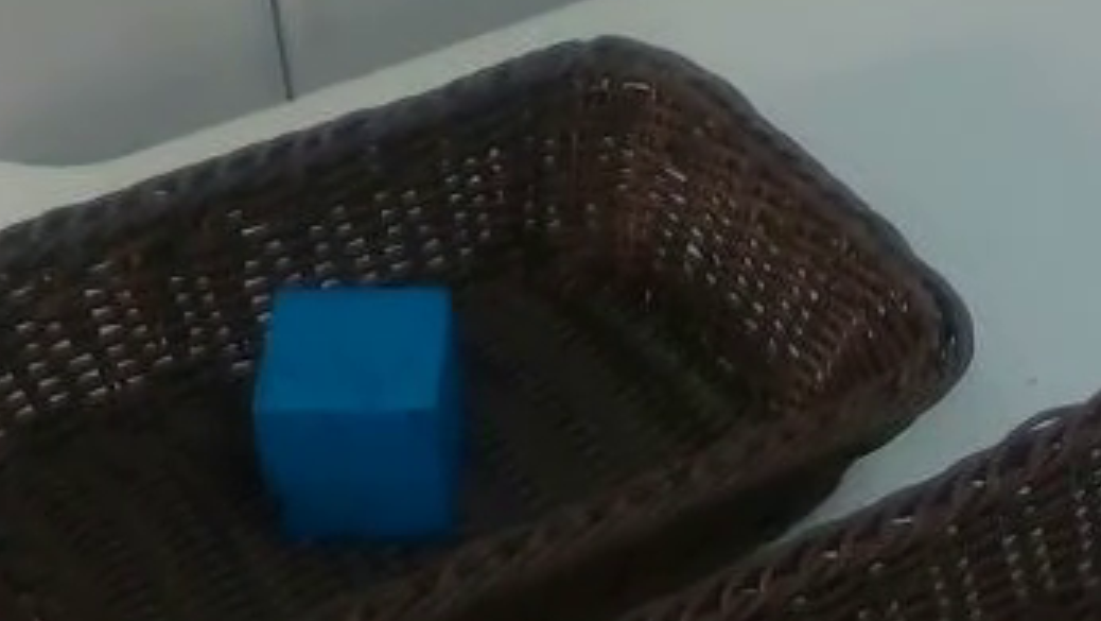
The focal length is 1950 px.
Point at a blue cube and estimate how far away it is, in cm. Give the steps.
Location: (357, 377)
Endpoints: (359, 291), (359, 539)
Size in the image = 539 - 291 = 248 px
Real size ≈ 6.9 cm
Distance from the camera = focal length * real size / size in the image = 1950 * 6.9 / 248 = 54.3 cm
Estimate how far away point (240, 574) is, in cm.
54.6
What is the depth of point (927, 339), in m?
0.528
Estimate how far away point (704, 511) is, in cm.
49.9
